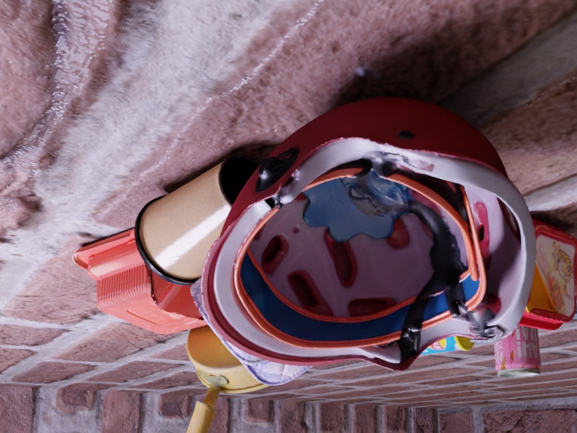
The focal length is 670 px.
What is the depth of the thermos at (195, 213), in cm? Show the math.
Edge pixels: (233, 156), (169, 281)
Real size across the line of sight: about 13.0 cm
Size in the image = sqrt((233 - 169)^2 + (281 - 156)^2) = 140 px
Distance from the camera = focal length * real size / size in the image = 670 * 13.0 / 140 = 62.2 cm
